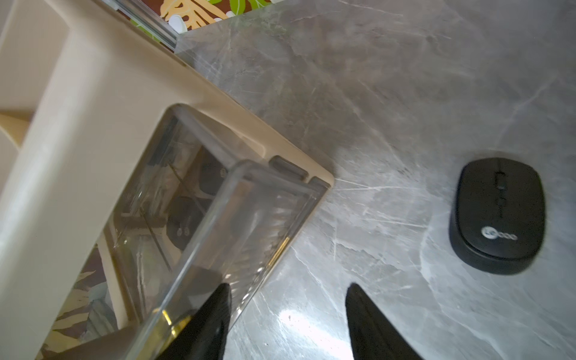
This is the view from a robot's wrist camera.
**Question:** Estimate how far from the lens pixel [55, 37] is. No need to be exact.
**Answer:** About 0.06 meters.

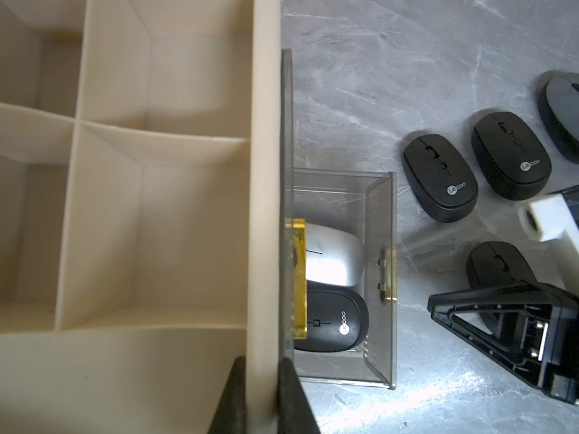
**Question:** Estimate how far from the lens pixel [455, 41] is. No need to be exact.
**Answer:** About 0.38 meters.

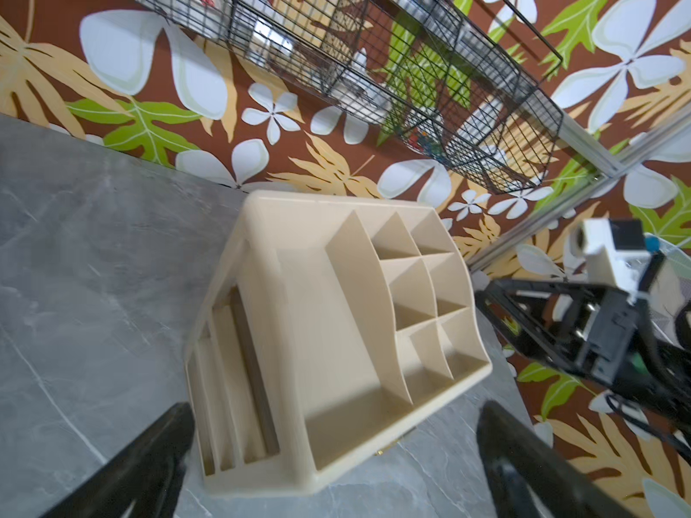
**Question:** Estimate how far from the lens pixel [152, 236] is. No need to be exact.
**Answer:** About 0.42 meters.

